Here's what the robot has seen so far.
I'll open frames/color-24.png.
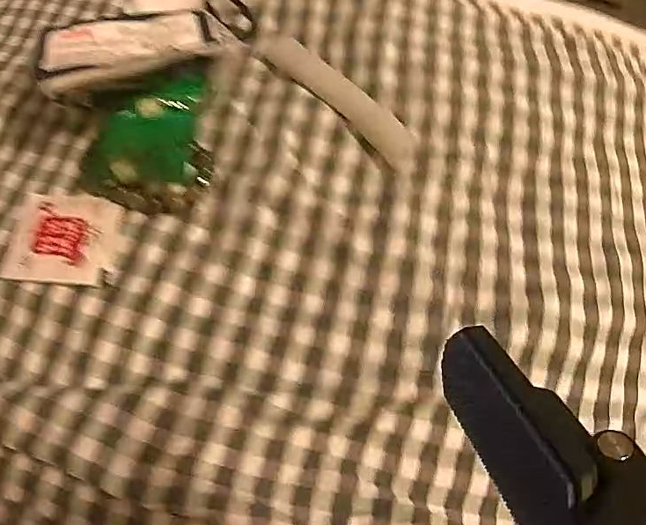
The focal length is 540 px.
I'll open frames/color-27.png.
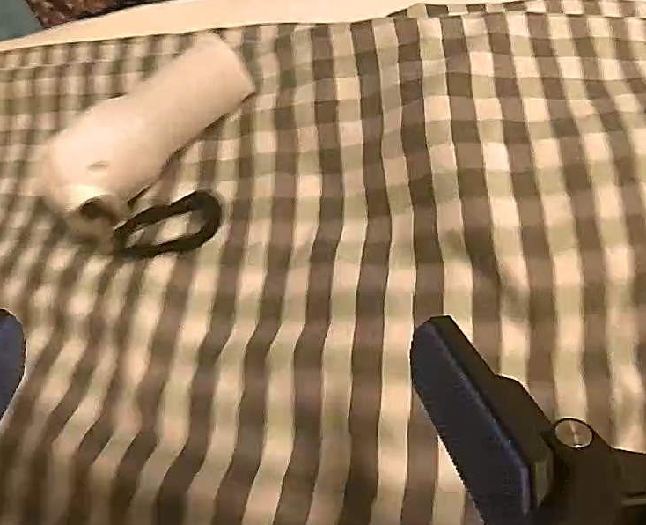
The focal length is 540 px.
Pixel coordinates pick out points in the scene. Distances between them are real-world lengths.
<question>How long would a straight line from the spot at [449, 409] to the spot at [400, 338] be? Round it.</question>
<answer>About 6 cm, straight-line.</answer>
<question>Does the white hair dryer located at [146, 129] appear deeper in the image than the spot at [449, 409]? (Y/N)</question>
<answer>Y.</answer>
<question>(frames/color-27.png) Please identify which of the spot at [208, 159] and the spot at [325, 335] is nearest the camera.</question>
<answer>The spot at [325, 335] is nearer.</answer>
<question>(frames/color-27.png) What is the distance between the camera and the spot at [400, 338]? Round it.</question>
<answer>16 cm or so.</answer>
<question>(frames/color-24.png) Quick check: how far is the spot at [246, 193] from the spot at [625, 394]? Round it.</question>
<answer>Straight line: 25 cm.</answer>
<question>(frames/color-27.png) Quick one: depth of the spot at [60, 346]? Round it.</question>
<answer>That's 19 cm.</answer>
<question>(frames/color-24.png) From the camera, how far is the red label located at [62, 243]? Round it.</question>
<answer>It's about 28 cm away.</answer>
